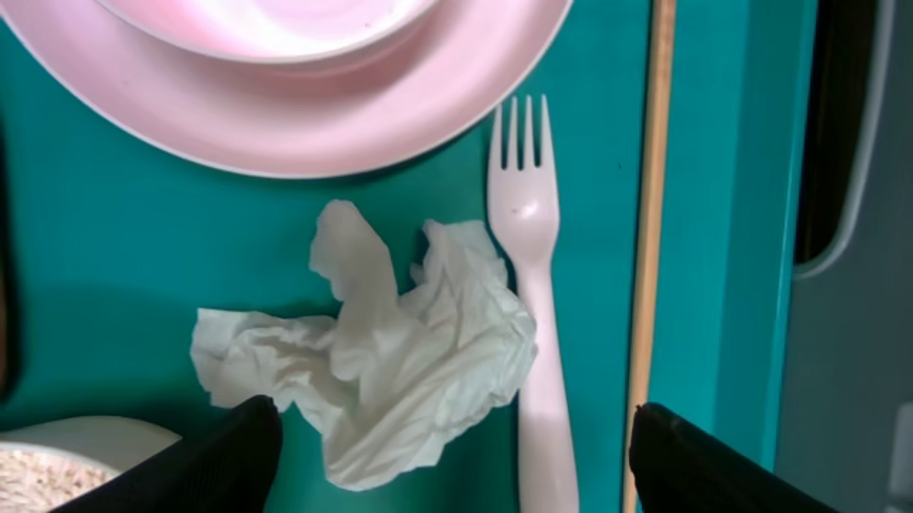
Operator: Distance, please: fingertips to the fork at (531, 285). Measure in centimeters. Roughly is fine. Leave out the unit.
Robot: 7
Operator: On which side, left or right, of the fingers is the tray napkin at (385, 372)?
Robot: left
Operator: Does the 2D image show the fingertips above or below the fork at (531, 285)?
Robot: below
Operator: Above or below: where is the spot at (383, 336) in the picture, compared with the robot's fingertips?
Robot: above
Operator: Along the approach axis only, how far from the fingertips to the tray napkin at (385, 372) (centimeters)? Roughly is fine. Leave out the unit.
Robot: 3
